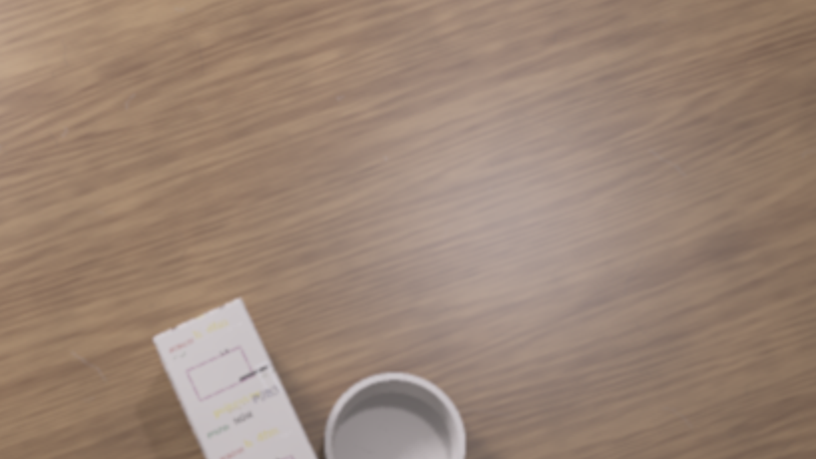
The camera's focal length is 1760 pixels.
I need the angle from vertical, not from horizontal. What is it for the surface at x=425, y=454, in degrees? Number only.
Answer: 90
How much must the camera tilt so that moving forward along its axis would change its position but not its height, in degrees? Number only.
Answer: 73
